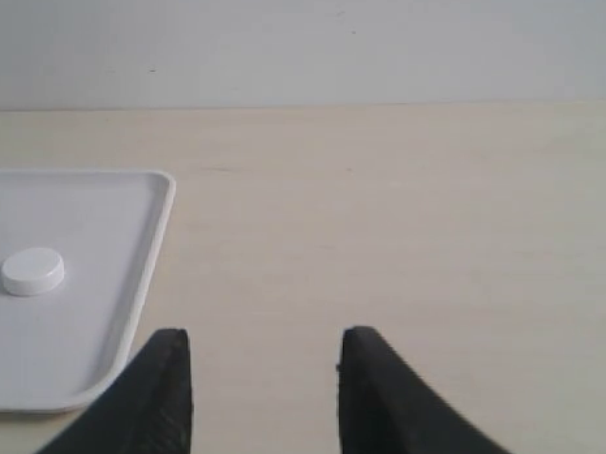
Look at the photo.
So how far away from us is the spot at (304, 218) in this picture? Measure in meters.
Maybe 0.504 meters.
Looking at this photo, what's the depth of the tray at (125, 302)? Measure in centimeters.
Looks like 41.3 centimeters.
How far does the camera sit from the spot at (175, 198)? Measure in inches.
I'd estimate 20.6 inches.
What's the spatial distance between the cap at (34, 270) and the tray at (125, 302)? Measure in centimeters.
Around 6.9 centimeters, point to point.
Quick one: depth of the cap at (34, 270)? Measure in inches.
16.7 inches.
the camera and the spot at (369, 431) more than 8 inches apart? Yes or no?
no
